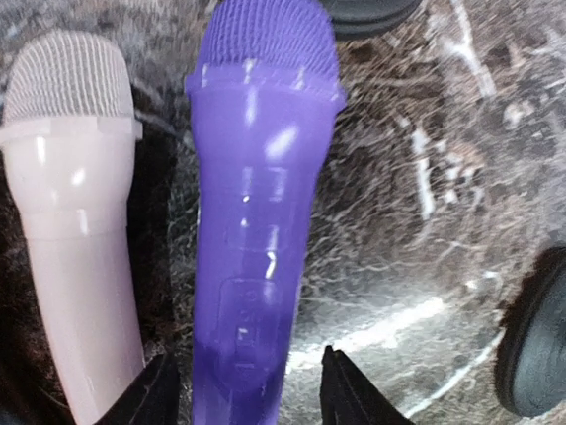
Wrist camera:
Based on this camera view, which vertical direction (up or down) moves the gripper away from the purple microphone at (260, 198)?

down

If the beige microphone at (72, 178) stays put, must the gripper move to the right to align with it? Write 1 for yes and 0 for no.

0

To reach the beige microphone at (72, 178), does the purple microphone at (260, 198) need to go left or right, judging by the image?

left

